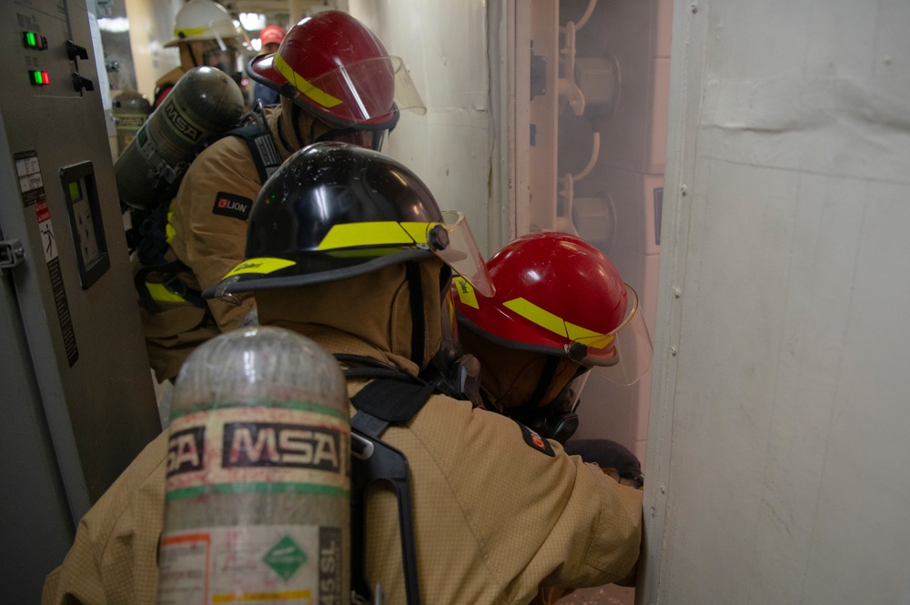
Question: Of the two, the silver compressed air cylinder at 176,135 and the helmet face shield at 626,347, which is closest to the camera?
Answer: The helmet face shield

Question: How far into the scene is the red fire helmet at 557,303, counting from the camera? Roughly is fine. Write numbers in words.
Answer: One hundred thirty-nine centimetres

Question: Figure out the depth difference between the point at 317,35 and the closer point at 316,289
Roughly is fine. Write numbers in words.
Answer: Seventy-seven centimetres

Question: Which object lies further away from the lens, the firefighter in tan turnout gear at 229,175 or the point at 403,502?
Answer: The firefighter in tan turnout gear at 229,175

